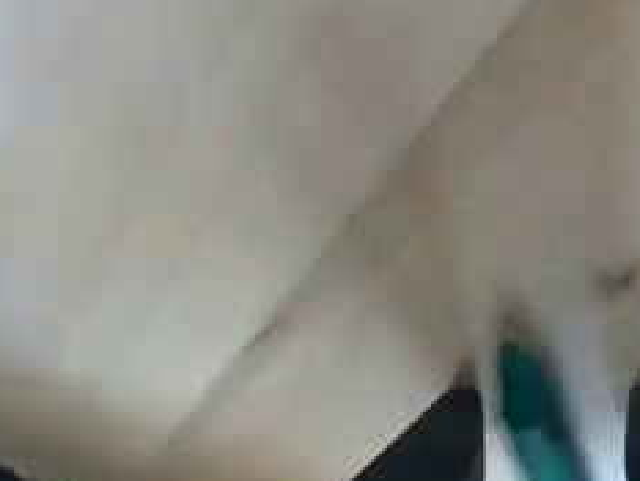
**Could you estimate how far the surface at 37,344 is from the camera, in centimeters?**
Roughly 11.0 centimeters.

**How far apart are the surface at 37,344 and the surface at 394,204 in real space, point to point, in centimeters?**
Roughly 4.7 centimeters.

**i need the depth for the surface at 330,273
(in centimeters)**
Roughly 10.0 centimeters.

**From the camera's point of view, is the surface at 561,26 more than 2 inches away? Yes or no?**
Yes.

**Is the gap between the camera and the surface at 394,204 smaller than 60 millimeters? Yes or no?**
No.

